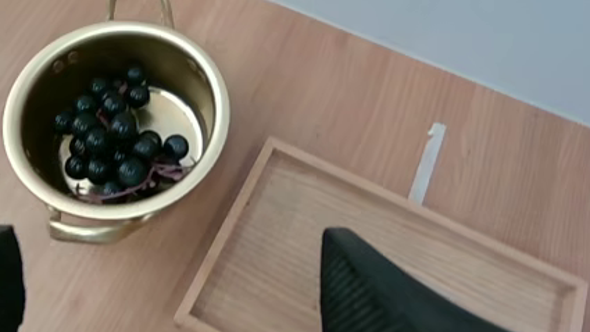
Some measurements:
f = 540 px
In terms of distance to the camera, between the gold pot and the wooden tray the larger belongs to the gold pot.
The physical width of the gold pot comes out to 16.2 centimeters.
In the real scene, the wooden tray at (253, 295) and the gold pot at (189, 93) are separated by 17.2 centimeters, point to point.
